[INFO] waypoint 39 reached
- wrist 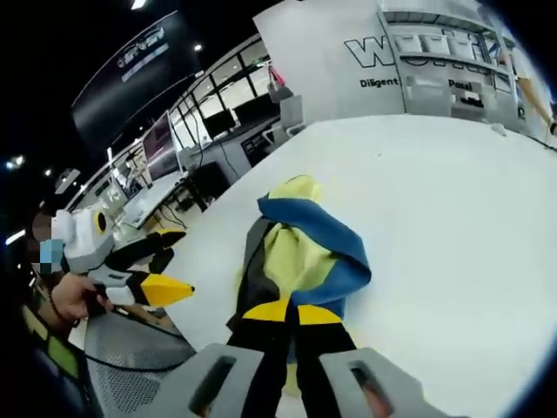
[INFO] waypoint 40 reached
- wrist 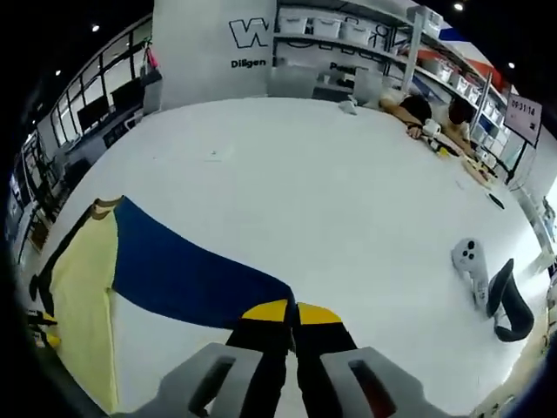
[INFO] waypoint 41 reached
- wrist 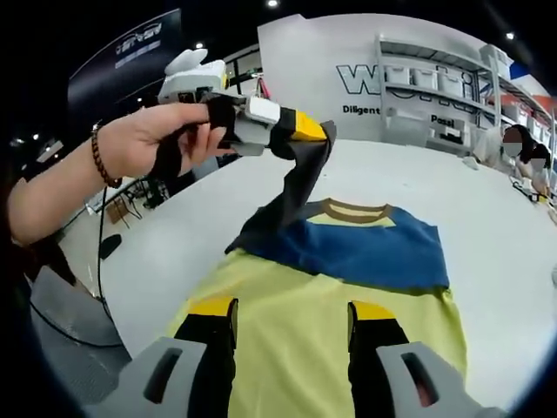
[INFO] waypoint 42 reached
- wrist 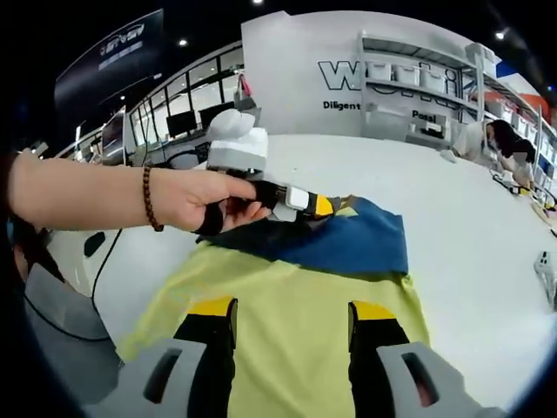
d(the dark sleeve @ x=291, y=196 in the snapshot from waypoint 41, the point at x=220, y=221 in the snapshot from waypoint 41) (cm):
21.6
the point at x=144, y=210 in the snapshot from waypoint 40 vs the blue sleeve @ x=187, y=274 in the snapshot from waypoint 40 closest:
blue sleeve @ x=187, y=274 in the snapshot from waypoint 40
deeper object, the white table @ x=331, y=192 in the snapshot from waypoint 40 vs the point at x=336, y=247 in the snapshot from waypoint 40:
white table @ x=331, y=192 in the snapshot from waypoint 40
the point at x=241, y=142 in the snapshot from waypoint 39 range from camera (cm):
200.8
